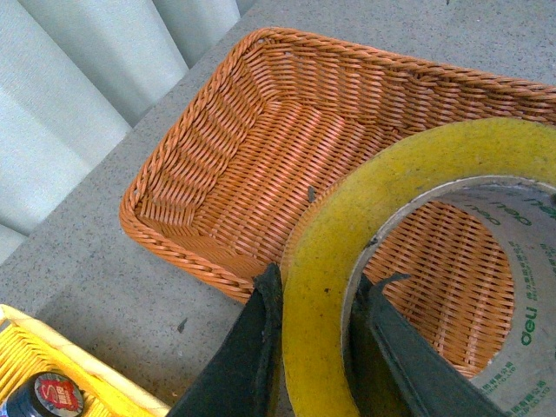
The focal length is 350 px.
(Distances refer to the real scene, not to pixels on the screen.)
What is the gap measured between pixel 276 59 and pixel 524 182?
0.304m

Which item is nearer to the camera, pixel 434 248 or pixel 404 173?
pixel 404 173

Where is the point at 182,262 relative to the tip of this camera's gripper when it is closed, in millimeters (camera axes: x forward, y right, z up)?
(140, -77, -16)

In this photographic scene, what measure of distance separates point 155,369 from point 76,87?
0.280 metres

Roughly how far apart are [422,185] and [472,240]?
217mm

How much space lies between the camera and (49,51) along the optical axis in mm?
313

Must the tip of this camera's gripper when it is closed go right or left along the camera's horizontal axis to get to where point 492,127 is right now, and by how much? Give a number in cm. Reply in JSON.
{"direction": "right", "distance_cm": 4.4}

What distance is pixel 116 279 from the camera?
1.052 ft

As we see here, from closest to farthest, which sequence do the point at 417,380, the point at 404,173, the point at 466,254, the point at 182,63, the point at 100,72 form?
the point at 417,380 < the point at 404,173 < the point at 466,254 < the point at 100,72 < the point at 182,63

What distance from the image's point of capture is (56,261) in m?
0.343

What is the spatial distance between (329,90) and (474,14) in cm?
21.0

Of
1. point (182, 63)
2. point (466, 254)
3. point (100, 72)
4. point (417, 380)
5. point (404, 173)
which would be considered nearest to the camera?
point (417, 380)

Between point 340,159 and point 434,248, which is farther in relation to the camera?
point 340,159

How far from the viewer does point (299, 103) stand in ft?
1.188

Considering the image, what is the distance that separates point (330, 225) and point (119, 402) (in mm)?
223

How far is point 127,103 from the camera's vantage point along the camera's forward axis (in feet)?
1.372

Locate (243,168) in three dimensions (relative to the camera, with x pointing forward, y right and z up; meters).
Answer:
(0.339, -0.033, 0.045)

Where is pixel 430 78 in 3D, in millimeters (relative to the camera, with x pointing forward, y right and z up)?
(279, 124, 110)

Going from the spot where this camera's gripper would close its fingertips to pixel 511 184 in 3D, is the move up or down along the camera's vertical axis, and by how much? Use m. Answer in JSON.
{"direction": "up", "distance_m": 0.026}

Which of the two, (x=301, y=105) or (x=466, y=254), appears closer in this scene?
(x=466, y=254)

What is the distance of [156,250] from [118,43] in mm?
257

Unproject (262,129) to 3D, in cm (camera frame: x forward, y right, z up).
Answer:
(35.7, -1.5, 8.7)

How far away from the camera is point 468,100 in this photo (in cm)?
27.4

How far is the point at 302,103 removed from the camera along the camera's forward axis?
1.188 feet

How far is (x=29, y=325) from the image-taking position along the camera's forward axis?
24.4cm

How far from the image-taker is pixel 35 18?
30.6 cm

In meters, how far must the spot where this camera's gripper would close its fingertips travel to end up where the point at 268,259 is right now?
0.193
